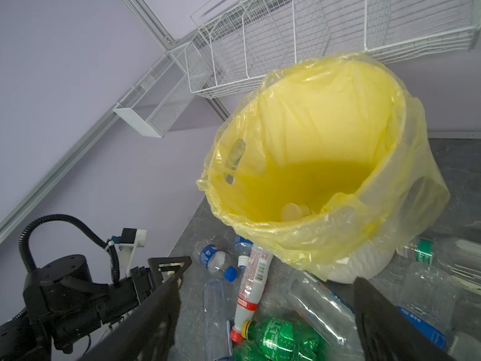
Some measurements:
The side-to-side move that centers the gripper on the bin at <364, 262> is fifteen centimetres to the right.
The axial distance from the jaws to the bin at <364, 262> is fifteen centimetres.
